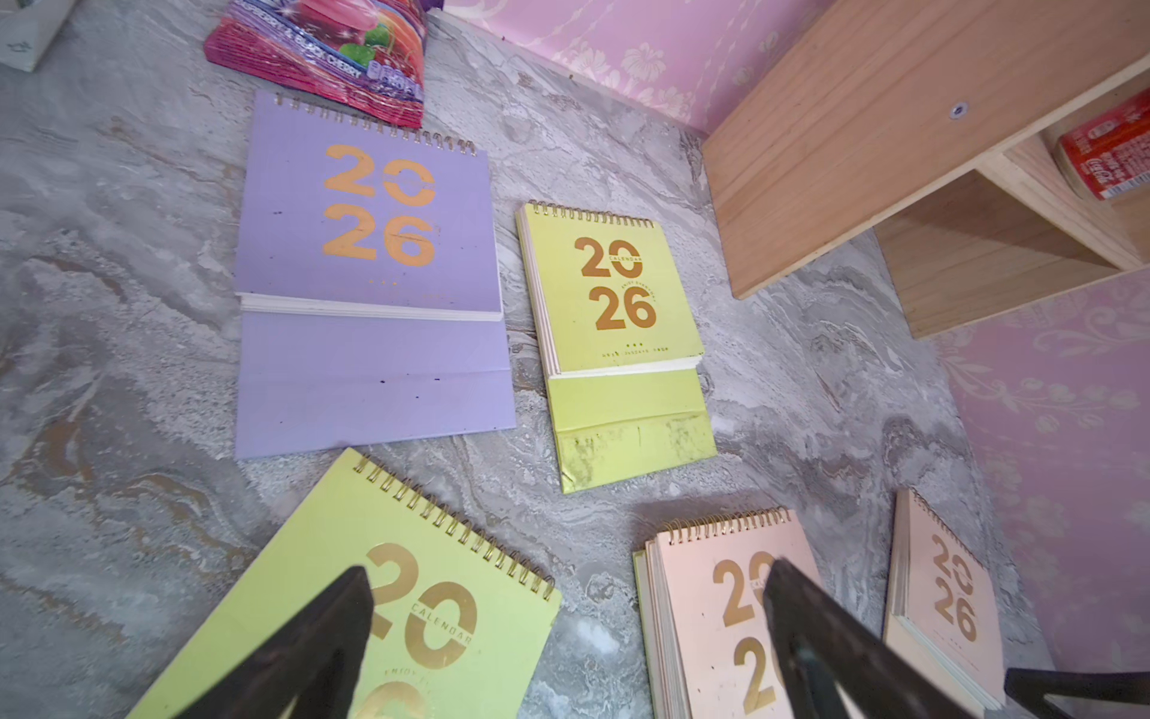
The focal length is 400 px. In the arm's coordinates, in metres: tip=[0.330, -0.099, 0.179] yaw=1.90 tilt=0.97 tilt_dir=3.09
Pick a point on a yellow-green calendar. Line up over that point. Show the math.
Yellow-green calendar: pixel (465, 607)
Going straight down, the gripper lands at: (439, 556)
Offset right in the image ~ 0.016 m
Offset up in the image ~ -0.024 m
Image right, in the arm's axes = (cos(yaw), sin(yaw)) = (cos(1.90), sin(1.90)) = (-0.323, 0.946)
Image up, in the arm's axes = (-sin(yaw), cos(yaw)) = (-0.946, -0.323)
Move = offset right * image right + offset up * image up = 0.016 * (-0.323, 0.946) + (-0.024) * (-0.946, -0.323) = (0.018, 0.023) m
New position = tip + move = (0.330, -0.099) + (0.018, 0.023) = (0.348, -0.076) m
Length of the move = sqrt(0.018**2 + 0.023**2) = 0.029 m
Already lined up (within 0.02 m)? 0.029 >= 0.02, so no
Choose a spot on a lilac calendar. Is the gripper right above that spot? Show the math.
Lilac calendar: pixel (365, 223)
Going straight down, the gripper lands at: (439, 556)
Offset right in the image ~ -0.069 m
Offset up in the image ~ 0.185 m
Image right, in the arm's axes = (cos(yaw), sin(yaw)) = (cos(1.90), sin(1.90)) = (-0.323, 0.946)
Image up, in the arm's axes = (-sin(yaw), cos(yaw)) = (-0.946, -0.323)
Move = offset right * image right + offset up * image up = -0.069 * (-0.323, 0.946) + 0.185 * (-0.946, -0.323) = (-0.153, -0.125) m
New position = tip + move = (0.330, -0.099) + (-0.153, -0.125) = (0.177, -0.224) m
Length of the move = sqrt((-0.153)**2 + (-0.125)**2) = 0.198 m
Lined up (within 0.02 m)? 0.198 >= 0.02, so no
